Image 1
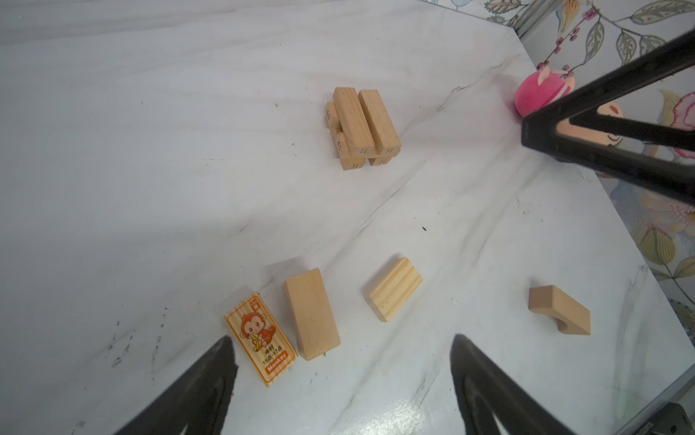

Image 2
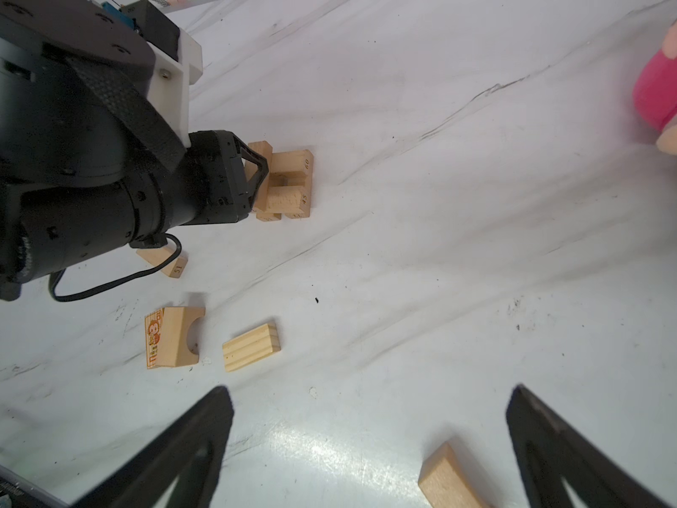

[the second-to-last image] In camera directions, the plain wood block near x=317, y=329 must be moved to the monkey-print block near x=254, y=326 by 1.9 inches left, 0.1 inches up and 0.0 inches back.
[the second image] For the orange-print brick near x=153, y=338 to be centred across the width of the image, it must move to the right.
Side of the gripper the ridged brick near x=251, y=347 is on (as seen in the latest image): left
